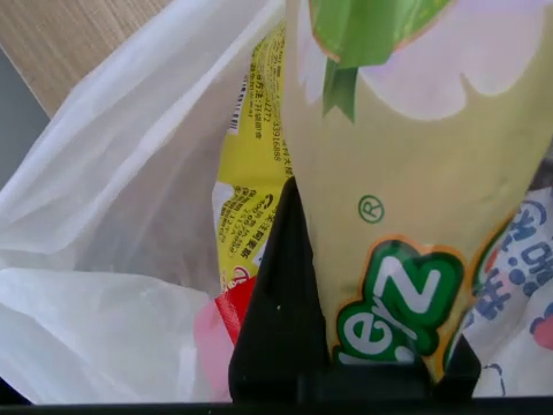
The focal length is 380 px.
If I'm looking through this camera, how far away is the surface at (4, 210)? Answer in cm.

13.7 cm

Camera-to-surface at (106, 289) range? Answer in cm.

14.2 cm

Judging from the image, how far is the surface at (4, 210) from the surface at (46, 333)? Answer in cm.

4.7 cm

Find the distance between the surface at (258, 185) and the camera. Answer in cm.

11.4 cm

Is the surface at (523, 310) more remote from the camera than the surface at (46, 333)? (yes/no)

yes

How far does the surface at (492, 302) lie from the point of view of this shot? Answer in cm.

19.4 cm

